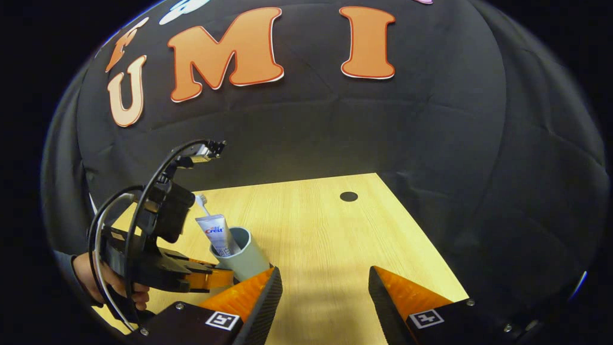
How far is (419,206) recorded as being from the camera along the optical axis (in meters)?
0.629

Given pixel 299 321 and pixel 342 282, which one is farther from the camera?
pixel 342 282

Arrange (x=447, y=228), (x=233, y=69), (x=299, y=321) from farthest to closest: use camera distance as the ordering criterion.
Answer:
(x=447, y=228) → (x=233, y=69) → (x=299, y=321)

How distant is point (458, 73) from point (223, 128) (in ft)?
2.564

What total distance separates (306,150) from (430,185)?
18.15 inches

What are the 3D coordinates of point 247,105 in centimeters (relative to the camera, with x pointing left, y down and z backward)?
(17.1, -22.1, -50.5)

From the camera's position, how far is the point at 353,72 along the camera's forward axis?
44.4cm

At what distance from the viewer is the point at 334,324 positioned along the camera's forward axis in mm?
215

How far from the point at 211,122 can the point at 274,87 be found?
232mm

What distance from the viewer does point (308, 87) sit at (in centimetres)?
47.6

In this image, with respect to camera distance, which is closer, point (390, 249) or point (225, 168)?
point (390, 249)

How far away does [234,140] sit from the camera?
569 mm

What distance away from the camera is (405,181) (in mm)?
633

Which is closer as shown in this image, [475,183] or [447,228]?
[475,183]

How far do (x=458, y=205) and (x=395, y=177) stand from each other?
29.4 centimetres

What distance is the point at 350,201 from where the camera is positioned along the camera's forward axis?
0.533 meters

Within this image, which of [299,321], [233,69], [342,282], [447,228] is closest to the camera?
[299,321]

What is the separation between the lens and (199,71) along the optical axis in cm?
42.7

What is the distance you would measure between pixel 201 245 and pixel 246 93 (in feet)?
1.590

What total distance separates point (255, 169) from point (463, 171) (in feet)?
2.382

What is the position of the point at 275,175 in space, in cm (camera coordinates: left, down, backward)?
(10.7, 1.1, -64.8)

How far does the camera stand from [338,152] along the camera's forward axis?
59.5 cm

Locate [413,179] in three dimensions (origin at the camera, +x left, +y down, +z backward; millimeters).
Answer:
(-387, 20, -615)
